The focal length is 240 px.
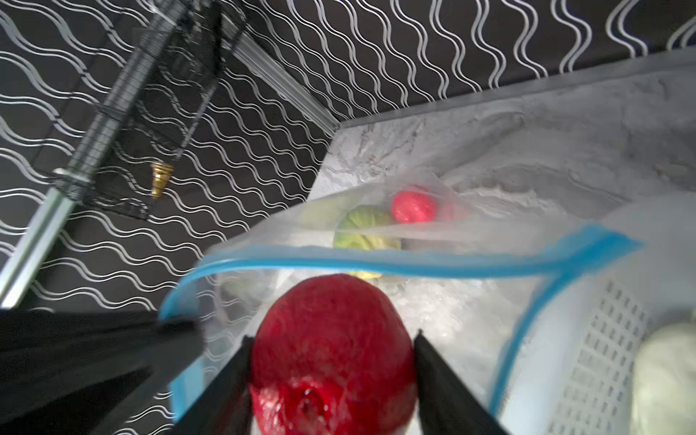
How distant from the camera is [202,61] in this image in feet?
1.33

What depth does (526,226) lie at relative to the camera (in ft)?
0.84

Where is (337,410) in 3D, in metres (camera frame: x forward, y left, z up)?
(0.067, -0.001, -0.052)

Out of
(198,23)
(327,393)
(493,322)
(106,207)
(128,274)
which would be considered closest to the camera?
(327,393)

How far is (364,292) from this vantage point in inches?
3.41

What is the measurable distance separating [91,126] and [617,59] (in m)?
0.73

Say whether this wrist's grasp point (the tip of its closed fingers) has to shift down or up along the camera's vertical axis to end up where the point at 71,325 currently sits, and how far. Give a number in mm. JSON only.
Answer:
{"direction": "up", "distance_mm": 17}

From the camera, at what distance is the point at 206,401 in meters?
0.06

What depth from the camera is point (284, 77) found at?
0.58m

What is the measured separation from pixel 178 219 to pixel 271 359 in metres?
0.53

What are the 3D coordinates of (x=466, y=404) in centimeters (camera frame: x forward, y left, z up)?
(6.3, -3.4, -4.7)

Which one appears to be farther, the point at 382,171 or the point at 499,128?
the point at 382,171

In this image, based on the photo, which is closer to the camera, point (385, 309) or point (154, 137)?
point (385, 309)

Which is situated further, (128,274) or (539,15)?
(128,274)

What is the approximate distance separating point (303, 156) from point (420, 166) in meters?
0.36

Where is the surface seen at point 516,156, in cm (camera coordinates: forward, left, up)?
(29.3, -21.8, 6.1)

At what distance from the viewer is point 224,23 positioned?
43.9 cm

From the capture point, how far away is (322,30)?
0.43 metres

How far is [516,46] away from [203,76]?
0.47 metres

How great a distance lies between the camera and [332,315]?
78 mm

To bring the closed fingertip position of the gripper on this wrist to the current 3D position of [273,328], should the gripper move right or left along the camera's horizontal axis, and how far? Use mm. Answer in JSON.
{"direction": "left", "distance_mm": 19}

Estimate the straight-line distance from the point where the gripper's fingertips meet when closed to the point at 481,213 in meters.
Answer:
0.27

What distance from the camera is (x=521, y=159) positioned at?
0.29 meters

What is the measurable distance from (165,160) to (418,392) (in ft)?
1.83

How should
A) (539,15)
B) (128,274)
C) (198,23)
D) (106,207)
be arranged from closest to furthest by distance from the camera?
1. (539,15)
2. (198,23)
3. (106,207)
4. (128,274)

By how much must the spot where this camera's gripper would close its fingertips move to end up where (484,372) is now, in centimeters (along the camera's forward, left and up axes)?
(14.3, -14.7, -9.8)

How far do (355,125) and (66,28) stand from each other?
1.739 feet
